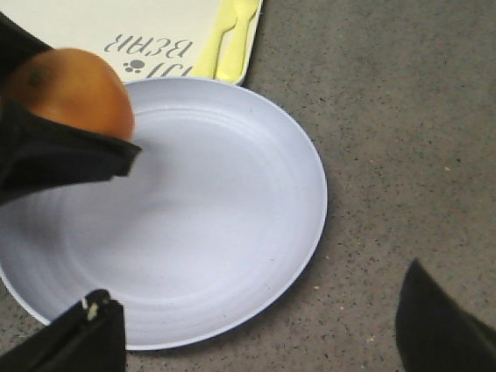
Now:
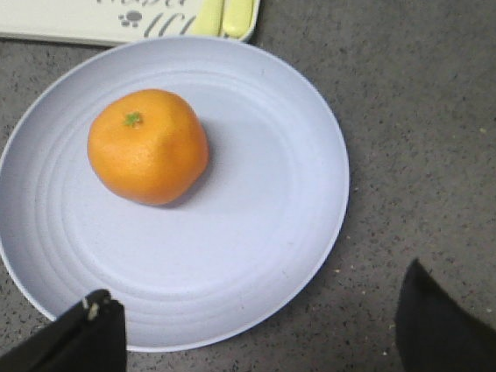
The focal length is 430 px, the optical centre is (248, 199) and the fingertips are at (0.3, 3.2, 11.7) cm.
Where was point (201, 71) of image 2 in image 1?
[195, 109]
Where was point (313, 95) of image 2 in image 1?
[297, 131]
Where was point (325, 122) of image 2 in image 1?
[306, 152]
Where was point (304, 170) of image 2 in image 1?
[286, 195]
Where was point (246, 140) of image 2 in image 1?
[234, 168]
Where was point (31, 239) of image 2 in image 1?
[23, 246]
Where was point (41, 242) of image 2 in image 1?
[32, 249]
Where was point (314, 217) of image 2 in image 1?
[294, 235]
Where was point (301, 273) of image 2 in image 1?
[281, 284]
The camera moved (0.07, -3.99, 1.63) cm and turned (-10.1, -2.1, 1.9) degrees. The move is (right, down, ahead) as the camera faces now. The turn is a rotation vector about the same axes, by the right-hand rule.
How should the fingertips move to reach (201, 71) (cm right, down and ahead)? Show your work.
Match in image 1: (195, 109)
Lens distortion: small
Without the rotation = (195, 109) rotated by (10.1, 2.1, -1.9) degrees = (204, 28)
Parallax in y = 28 - 71 = -43 px
Pixels from centre = 28 - 199 = -171 px
Depth = (focal length * move down - pixels from centre * move ahead) / parallax = (430 * (-3.99) - (-171) * 1.63) / (-43) = (-1715.7 - (-278.73)) / (-43) = -1436.97 / (-43) = 33.4 cm
Right of the camera = (x - centre x) * depth / focal length = (201 - 248) * 33.4 / 430 = -3.7 cm
Down from the camera = (y - centre y) * depth / focal length = (71 - 199) * 33.4 / 430 = -9.9 cm
From the fingertips = (right, down, depth) - fingertips = (-3.7, -9.9, 33.4) - (0.3, 3.2, 11.7) = (-4.0, -13.1, 21.7) cm
Between the fingers? no
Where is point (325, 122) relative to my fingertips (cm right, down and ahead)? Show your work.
Match in image 1: (306, 152)
Lens distortion: small
Without the rotation = (306, 152) rotated by (10.1, 2.1, -1.9) degrees = (322, 70)
Parallax in y = 70 - 122 = -52 px
Pixels from centre = 70 - 199 = -129 px
Depth = (focal length * move down - pixels from centre * move ahead) / parallax = (430 * (-3.99) - (-129) * 1.63) / (-52) = (-1715.7 - (-210.27)) / (-52) = -1505.43 / (-52) = 29.0 cm
Right of the camera = (x - centre x) * depth / focal length = (325 - 248) * 29.0 / 430 = 5.2 cm
Down from the camera = (y - centre y) * depth / focal length = (122 - 199) * 29.0 / 430 = -5.2 cm
From the fingertips = (right, down, depth) - fingertips = (5.2, -5.2, 29.0) - (0.3, 3.2, 11.7) = (4.9, -8.4, 17.3) cm
Between the fingers? no
